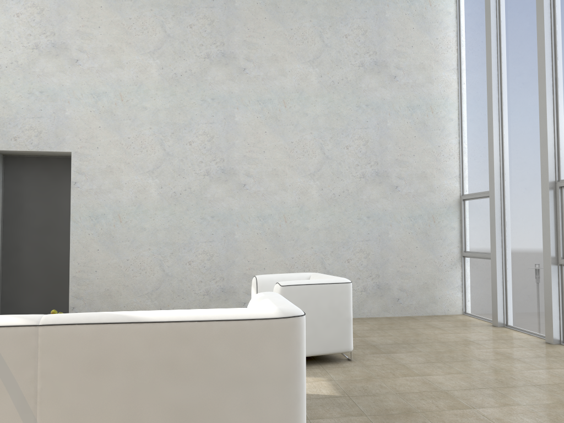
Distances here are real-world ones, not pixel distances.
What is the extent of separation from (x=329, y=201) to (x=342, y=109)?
1233 millimetres

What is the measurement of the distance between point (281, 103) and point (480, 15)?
9.19 feet

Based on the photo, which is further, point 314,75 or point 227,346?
point 314,75

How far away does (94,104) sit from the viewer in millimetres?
5974

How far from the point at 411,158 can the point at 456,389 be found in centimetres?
377

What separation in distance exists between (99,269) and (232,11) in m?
3.66

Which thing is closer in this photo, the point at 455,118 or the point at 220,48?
the point at 220,48

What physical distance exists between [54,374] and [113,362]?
0.88ft

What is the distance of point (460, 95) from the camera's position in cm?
676

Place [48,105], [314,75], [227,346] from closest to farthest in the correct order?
[227,346]
[48,105]
[314,75]

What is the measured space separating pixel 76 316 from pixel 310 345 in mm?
2177

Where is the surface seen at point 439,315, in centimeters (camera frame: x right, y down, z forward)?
(211, 139, 652)

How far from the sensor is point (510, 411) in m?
3.02

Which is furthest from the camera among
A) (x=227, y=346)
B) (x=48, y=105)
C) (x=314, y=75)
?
(x=314, y=75)

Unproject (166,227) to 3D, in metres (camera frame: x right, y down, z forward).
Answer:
(-1.43, 0.19, 6.04)

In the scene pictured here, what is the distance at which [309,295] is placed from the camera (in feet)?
13.3

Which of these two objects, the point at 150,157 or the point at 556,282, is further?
the point at 150,157

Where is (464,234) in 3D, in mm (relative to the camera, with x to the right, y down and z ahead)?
(2476, 318, 6644)

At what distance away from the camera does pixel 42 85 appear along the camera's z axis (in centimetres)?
589

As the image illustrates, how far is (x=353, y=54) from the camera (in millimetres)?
6544

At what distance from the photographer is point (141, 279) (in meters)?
5.97

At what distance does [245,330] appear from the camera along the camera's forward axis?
8.02ft

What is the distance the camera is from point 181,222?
19.9 feet
